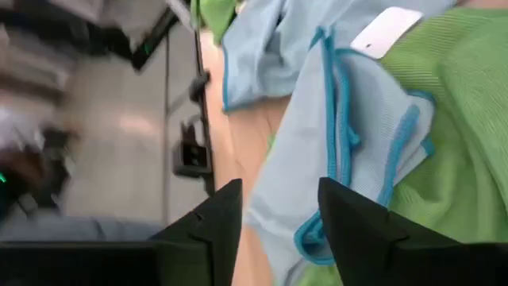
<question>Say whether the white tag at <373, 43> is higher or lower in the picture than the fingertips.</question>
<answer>Higher</answer>
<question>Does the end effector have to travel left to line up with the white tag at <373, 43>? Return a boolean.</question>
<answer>False</answer>
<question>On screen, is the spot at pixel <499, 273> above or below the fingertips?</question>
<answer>Below</answer>
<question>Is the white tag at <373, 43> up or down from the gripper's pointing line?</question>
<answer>up</answer>
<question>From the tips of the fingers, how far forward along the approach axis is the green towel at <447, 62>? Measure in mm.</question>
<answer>91</answer>
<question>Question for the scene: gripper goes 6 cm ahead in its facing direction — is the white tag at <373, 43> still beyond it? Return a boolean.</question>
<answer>True</answer>
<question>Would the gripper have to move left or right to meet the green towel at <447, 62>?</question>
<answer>right</answer>
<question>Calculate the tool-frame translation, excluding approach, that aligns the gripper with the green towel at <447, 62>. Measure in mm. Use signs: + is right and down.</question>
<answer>(124, -47)</answer>
